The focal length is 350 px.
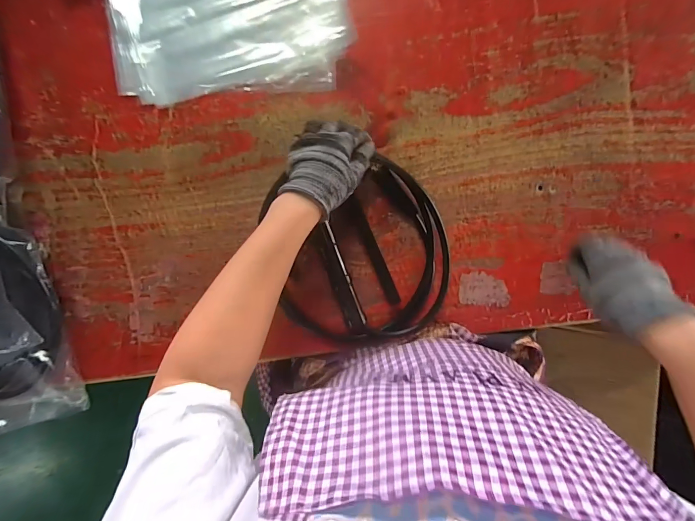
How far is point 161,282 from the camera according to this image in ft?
1.480

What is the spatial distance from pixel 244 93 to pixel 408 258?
0.967ft

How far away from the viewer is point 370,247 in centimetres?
44.2

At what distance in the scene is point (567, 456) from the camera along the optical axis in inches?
8.91

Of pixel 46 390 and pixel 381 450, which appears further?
pixel 46 390

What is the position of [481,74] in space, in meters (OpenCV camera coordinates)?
(0.168, -0.235, 0.432)

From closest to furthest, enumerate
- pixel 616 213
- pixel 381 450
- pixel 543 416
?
pixel 381 450, pixel 543 416, pixel 616 213

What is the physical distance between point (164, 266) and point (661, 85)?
667 mm

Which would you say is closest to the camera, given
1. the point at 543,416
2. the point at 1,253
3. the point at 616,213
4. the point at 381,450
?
the point at 381,450

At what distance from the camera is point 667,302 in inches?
12.69

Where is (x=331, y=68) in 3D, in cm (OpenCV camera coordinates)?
(-2.0, -24.0, 42.8)

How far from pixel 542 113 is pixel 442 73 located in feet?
0.449

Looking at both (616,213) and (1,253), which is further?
(616,213)

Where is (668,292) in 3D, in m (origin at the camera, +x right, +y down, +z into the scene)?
(0.300, 0.029, 0.330)

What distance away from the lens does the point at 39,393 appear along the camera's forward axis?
1.398 feet

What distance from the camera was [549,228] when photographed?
0.452 m

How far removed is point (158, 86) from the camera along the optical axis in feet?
1.382

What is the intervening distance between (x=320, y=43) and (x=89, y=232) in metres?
0.375

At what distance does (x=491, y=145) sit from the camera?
1.442 ft

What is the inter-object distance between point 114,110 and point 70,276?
0.219 meters

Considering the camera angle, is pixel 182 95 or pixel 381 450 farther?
pixel 182 95

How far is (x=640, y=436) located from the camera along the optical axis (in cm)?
69.5

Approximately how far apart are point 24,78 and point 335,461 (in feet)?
1.855
